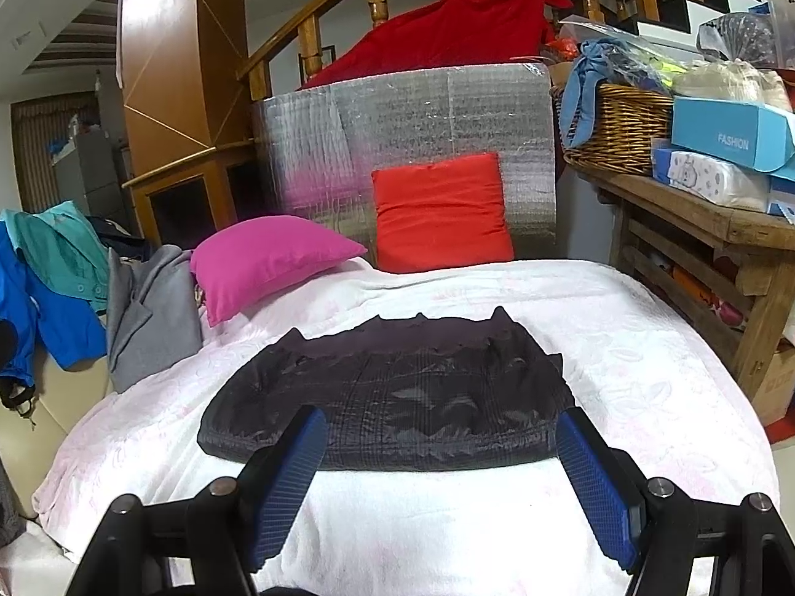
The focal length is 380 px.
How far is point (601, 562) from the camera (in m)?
0.299
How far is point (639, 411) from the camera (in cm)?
47.3
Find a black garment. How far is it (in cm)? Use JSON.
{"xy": [412, 395], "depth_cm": 47.3}
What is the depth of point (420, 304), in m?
0.834
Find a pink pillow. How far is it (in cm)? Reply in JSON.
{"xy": [262, 256], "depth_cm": 78.2}
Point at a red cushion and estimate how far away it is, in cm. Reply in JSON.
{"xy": [439, 214], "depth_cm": 110.6}
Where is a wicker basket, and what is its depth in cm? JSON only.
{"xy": [634, 117], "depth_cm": 69.8}
